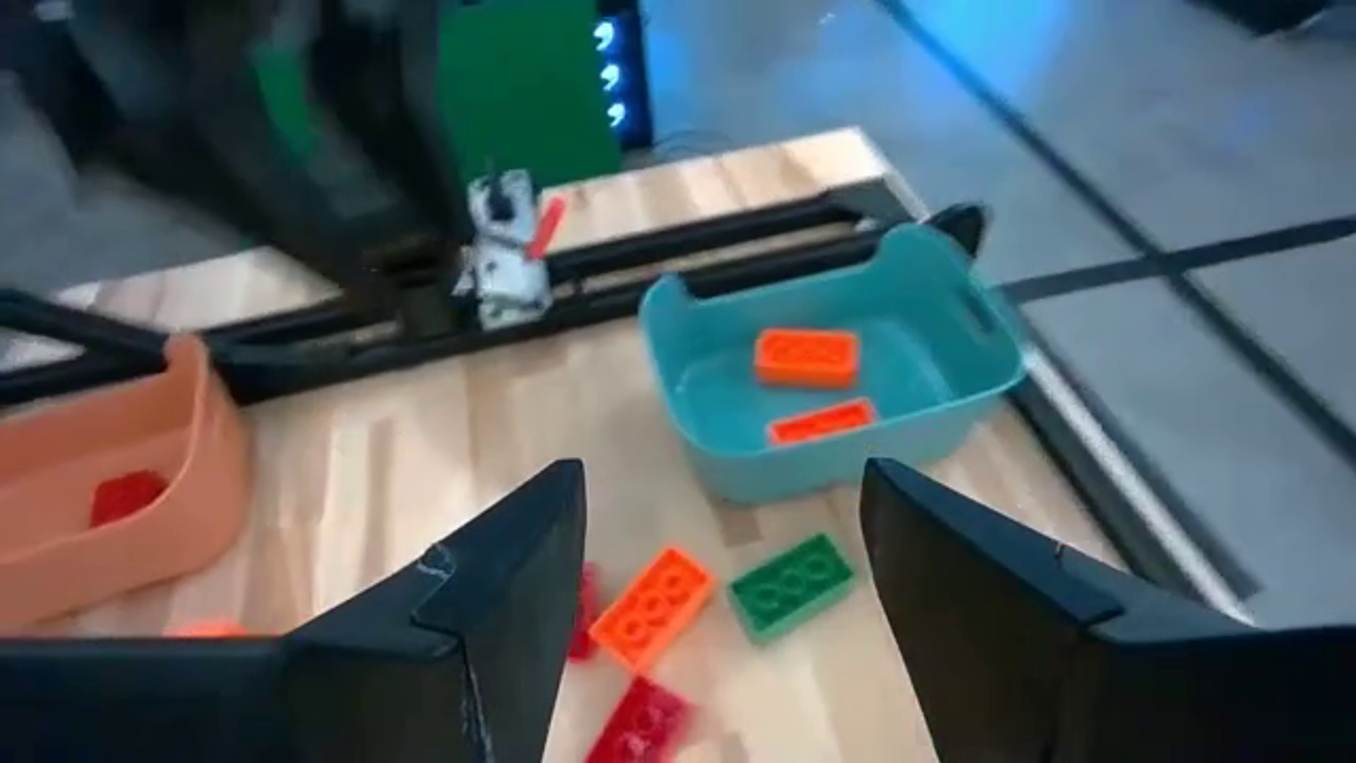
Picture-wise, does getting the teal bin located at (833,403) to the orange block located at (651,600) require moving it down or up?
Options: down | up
down
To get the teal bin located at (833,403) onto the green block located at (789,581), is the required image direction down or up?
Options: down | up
down
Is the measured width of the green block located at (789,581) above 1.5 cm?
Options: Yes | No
Yes
